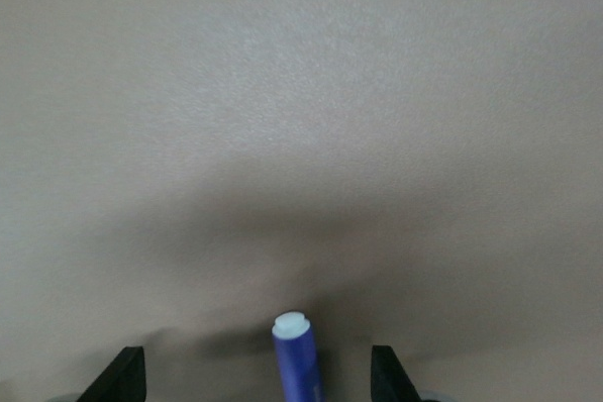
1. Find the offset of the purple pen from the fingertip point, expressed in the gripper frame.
The fingertips need to go 17 millimetres right, 5 millimetres down and 16 millimetres back.
